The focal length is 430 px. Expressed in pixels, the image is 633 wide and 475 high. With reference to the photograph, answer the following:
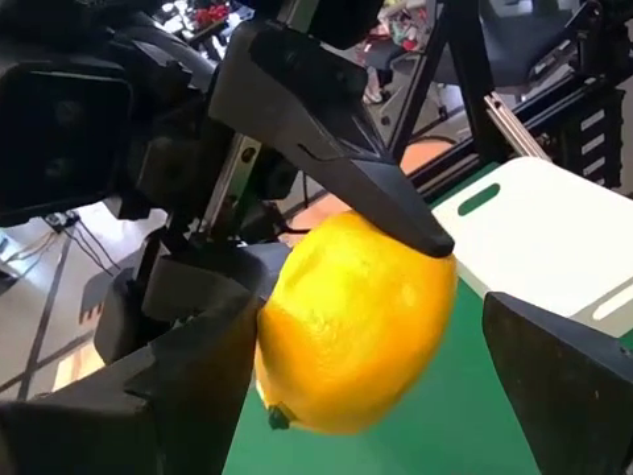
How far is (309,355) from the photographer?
100 millimetres

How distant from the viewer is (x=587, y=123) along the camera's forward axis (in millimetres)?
653

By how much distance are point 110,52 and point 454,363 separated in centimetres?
38.2

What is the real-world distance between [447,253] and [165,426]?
0.075 m

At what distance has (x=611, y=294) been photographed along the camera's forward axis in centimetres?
30.8

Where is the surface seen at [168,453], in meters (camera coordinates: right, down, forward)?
(-0.022, 0.032, 0.063)

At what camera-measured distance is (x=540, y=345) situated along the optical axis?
0.082 meters

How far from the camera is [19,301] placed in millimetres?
3082

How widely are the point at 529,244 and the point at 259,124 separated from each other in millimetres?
340

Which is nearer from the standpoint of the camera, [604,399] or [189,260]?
[604,399]

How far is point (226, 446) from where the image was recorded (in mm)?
86

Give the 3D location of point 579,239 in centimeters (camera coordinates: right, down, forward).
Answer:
(22.6, 0.2, 35.3)

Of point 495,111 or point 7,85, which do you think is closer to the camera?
point 7,85

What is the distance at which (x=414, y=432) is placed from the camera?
1.233 feet

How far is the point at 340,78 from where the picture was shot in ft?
0.461

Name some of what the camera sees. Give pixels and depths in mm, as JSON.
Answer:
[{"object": "lemon", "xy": [355, 323], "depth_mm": 98}]

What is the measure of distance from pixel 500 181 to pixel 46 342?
274.1cm

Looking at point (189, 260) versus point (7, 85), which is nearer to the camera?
point (7, 85)
